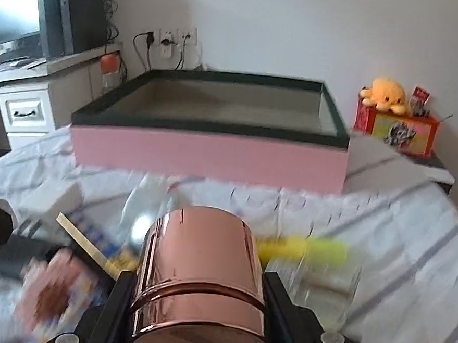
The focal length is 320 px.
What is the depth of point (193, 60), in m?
1.33
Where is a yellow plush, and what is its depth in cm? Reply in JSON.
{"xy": [386, 96], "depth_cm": 100.5}
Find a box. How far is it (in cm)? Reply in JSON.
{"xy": [271, 130], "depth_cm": 26.8}
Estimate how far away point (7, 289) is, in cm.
18.8
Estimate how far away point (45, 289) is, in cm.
16.0
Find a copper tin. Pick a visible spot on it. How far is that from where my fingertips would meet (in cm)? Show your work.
Where the fingertips would meet: pixel (199, 289), depth ≈ 12.9 cm
Copper tin: pixel (198, 300), depth ≈ 8.4 cm
Forward = object depth − fingertip depth = 8.4 − 12.9 = -4.5 cm
Right of the fingertips ≈ -0.1 cm
Down from the fingertips ≈ -1.0 cm
Distance = √(forward² + right² + down²) = √((-4.5)² + (-0.1)² + (-1.0)²) = 4.6 cm
